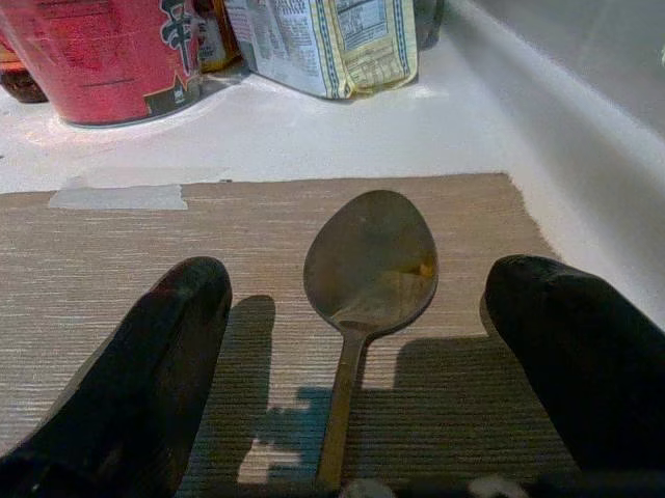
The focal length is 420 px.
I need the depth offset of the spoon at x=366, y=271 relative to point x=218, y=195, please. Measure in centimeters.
-5.9 centimetres
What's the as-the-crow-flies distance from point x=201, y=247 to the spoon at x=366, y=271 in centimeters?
6.7 centimetres
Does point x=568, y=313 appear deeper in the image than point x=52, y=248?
no
